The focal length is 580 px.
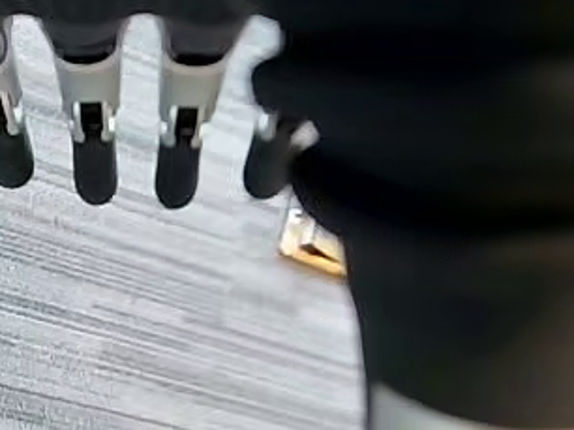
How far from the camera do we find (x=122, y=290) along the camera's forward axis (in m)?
0.618

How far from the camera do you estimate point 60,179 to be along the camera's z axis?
62.5 cm

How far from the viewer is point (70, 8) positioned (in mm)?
90

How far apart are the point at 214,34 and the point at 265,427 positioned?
597mm

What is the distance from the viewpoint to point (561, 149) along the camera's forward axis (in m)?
0.048

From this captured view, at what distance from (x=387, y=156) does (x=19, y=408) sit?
0.580 meters

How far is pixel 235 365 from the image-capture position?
65.5 centimetres

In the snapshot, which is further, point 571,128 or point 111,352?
point 111,352

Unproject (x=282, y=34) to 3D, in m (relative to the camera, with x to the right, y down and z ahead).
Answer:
(-0.001, -0.018, 0.064)

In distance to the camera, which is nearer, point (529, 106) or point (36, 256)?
point (529, 106)

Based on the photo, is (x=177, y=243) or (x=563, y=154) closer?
(x=563, y=154)

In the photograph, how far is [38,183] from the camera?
0.610 meters

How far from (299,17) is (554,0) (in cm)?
2.2

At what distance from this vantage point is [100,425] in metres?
0.563

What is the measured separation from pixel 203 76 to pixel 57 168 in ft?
1.758

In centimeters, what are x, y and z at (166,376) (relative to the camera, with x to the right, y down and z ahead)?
(-13.1, 17.5, 61.2)

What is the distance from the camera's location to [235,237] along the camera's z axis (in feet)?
2.310

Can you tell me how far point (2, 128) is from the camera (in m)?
0.158

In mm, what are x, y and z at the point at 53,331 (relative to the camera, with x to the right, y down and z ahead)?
(-240, 118, 567)
